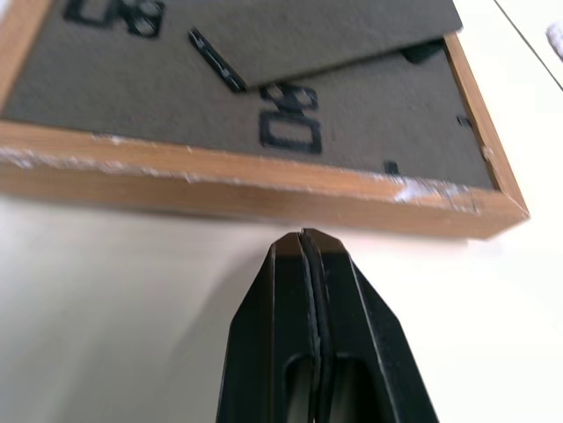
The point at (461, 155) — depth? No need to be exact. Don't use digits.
thirteen centimetres
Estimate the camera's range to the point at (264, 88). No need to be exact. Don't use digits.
twelve centimetres
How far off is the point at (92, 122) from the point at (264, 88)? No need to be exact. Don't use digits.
five centimetres
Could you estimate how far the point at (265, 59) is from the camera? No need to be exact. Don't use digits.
twelve centimetres
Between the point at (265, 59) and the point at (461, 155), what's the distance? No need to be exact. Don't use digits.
eight centimetres
